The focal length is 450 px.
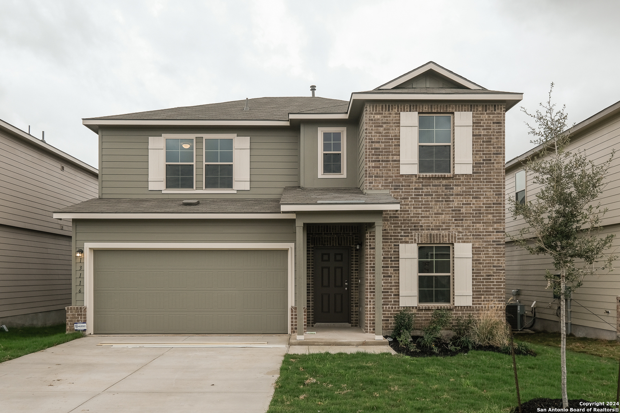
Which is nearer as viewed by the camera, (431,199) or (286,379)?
(286,379)

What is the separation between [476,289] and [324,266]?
12.3ft

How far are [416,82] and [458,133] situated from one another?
1.70m

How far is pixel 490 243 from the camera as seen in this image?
10492mm

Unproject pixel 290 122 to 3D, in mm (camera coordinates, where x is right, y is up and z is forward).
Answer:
(-509, 2214, 11852)

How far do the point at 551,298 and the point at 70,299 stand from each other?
15761 mm

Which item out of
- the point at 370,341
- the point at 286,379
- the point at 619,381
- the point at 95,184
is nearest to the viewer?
the point at 619,381

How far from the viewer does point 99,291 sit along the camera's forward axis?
11156mm

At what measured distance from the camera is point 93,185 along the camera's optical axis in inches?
681

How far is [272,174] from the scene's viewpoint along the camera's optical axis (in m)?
12.2

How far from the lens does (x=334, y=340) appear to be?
9469mm

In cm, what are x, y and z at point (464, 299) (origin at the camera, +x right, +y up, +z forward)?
(355, -214, 1034)

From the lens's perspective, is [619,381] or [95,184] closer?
[619,381]

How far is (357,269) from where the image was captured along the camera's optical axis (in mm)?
11750

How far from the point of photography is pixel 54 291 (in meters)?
14.6

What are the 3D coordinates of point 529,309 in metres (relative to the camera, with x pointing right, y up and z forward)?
(7.07, -3.33, 14.45)

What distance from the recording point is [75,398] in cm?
608

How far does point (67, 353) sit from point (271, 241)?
4908mm

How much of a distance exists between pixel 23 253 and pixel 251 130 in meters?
7.58

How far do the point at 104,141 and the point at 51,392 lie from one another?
24.5 ft

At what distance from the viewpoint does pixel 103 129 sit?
1215 cm

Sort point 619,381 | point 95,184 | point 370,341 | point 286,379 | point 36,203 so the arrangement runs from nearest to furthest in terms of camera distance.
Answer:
point 619,381
point 286,379
point 370,341
point 36,203
point 95,184

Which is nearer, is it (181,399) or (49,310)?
(181,399)
